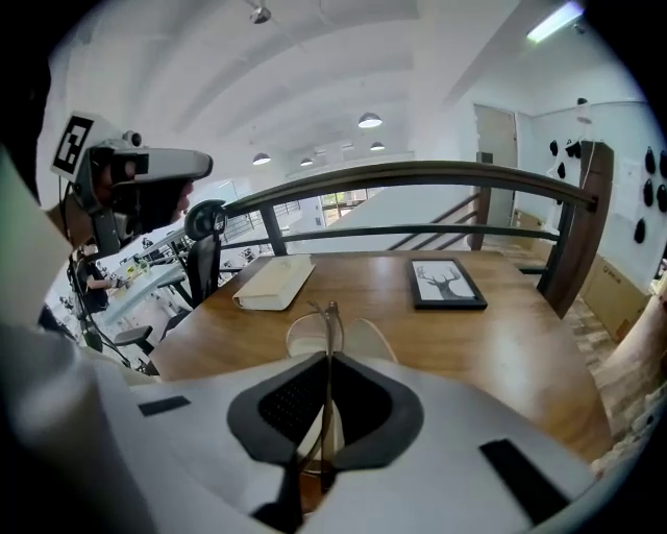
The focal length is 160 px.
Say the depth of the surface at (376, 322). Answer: Approximately 28.0 cm.
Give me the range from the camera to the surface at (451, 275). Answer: Approximately 33.5 cm.
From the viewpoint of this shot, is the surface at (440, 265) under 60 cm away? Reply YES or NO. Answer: YES.
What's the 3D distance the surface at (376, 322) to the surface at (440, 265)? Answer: Approximately 25.6 cm.
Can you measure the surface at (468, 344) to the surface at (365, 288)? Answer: Approximately 24.1 cm.
